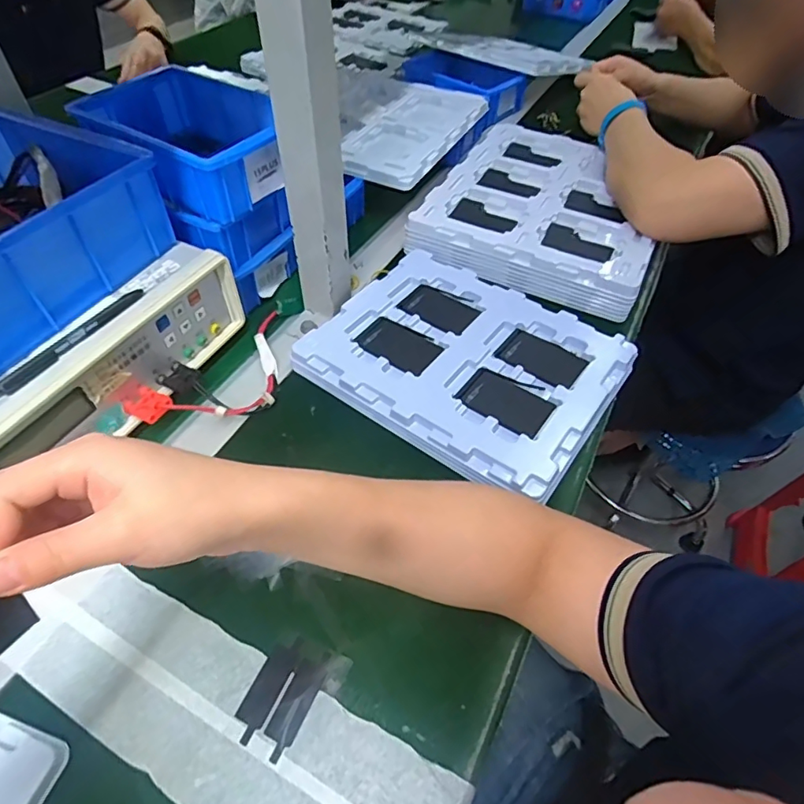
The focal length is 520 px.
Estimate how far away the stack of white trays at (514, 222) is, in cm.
67.7
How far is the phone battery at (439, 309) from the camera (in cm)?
56.2
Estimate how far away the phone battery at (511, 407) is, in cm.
47.9
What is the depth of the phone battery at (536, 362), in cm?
51.5
